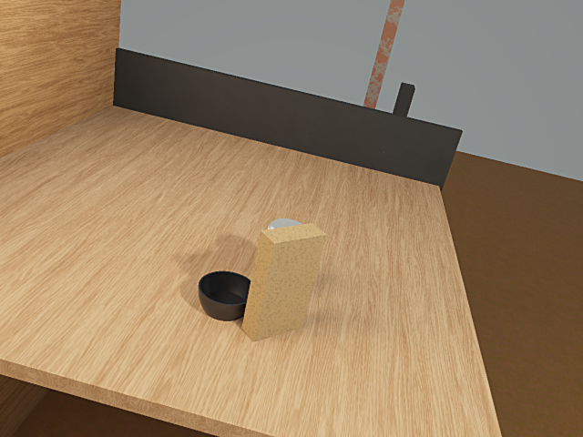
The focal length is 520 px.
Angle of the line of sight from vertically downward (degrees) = 64
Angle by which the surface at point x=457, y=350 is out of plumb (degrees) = 90
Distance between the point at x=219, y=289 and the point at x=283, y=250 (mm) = 190
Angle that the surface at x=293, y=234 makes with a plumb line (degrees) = 89
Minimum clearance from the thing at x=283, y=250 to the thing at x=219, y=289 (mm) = 8
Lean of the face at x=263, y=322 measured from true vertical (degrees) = 0
